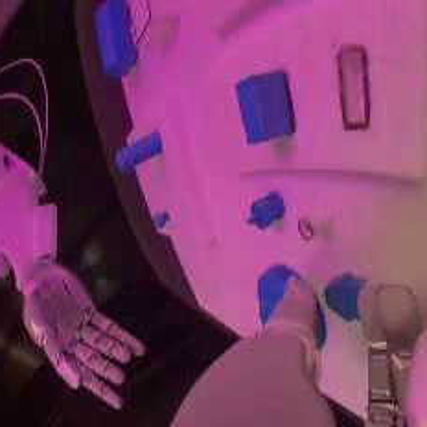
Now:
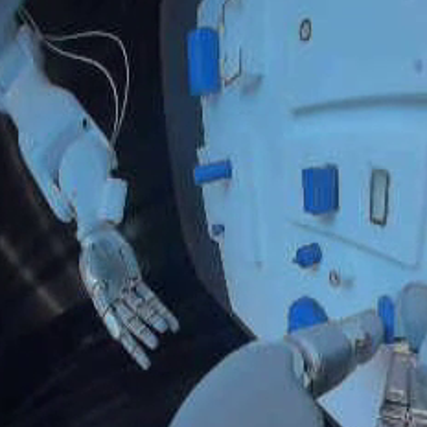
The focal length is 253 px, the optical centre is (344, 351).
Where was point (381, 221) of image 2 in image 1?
[363, 123]
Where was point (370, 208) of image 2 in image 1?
[343, 110]
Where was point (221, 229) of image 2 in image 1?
[165, 217]
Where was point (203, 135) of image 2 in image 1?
[130, 118]
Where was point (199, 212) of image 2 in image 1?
[143, 207]
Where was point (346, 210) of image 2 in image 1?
[308, 126]
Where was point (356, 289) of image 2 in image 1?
[338, 236]
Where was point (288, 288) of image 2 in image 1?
[251, 259]
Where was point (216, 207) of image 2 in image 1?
[156, 193]
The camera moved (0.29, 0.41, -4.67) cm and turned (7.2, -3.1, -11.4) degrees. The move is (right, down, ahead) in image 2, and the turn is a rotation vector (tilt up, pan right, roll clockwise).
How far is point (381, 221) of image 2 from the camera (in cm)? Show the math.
Match in image 1: (363, 123)
Lens distortion: too large to triangulate
Depth ≈ 13.1 cm
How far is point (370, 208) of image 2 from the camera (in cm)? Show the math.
Match in image 1: (343, 110)
Lens distortion: too large to triangulate
Depth ≈ 13.2 cm
